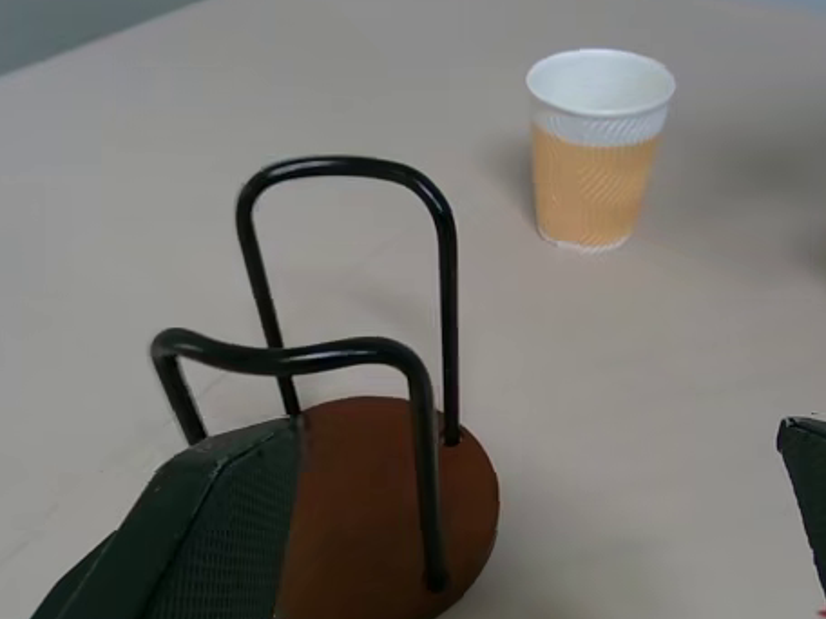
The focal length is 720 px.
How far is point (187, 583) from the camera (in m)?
0.065
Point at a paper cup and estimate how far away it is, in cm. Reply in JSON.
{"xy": [598, 96], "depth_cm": 36.0}
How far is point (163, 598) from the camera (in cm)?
6.1
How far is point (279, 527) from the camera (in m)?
0.091
